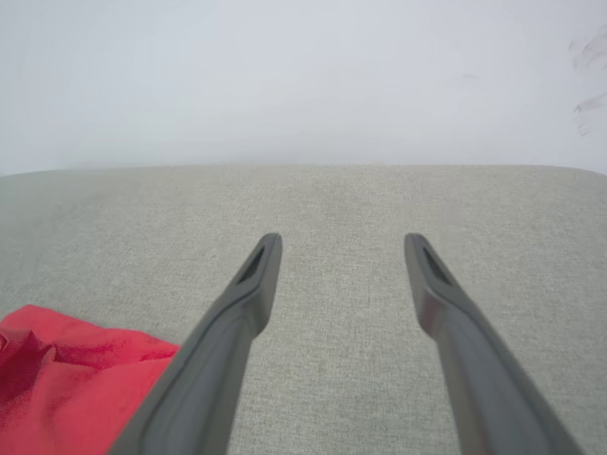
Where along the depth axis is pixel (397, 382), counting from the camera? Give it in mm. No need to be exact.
197 mm
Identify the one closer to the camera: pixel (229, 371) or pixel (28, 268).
pixel (229, 371)
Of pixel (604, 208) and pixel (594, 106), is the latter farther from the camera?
yep
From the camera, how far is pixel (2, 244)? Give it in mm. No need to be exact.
391 mm
